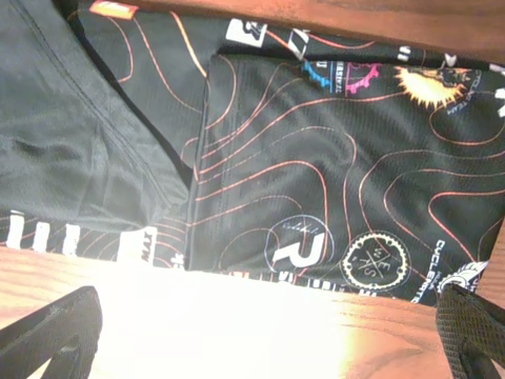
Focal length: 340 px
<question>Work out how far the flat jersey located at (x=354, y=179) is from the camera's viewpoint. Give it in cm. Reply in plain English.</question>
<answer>The camera sees the flat jersey located at (x=354, y=179) at a depth of 20.0 centimetres.</answer>
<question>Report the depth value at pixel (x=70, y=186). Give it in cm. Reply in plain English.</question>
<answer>Measured from the camera, pixel (x=70, y=186) is 22.0 centimetres away.</answer>
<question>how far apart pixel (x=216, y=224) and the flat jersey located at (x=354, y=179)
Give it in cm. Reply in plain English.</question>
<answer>The distance of pixel (x=216, y=224) from the flat jersey located at (x=354, y=179) is about 9.0 centimetres.</answer>
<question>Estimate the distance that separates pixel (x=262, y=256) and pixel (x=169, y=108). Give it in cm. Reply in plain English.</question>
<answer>Pixel (x=169, y=108) lies at a distance from pixel (x=262, y=256) of about 11.1 centimetres.</answer>
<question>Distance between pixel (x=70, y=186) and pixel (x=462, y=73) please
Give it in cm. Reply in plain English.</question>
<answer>Taking depth into account, pixel (x=70, y=186) and pixel (x=462, y=73) are 24.0 centimetres apart.</answer>
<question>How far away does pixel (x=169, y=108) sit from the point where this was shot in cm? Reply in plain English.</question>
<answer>Measured from the camera, pixel (x=169, y=108) is 21.5 centimetres away.</answer>
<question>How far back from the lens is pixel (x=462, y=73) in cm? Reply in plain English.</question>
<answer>The estimated depth of pixel (x=462, y=73) from the camera is 17.8 centimetres.</answer>
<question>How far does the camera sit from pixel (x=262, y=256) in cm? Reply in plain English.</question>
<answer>By my estimate, pixel (x=262, y=256) is 22.6 centimetres from the camera.</answer>
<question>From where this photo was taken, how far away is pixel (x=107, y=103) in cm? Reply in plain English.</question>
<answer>The estimated depth of pixel (x=107, y=103) from the camera is 21.5 centimetres.</answer>
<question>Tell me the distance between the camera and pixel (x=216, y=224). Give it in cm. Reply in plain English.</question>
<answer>The distance from the camera to pixel (x=216, y=224) comes out to 22.0 centimetres.</answer>
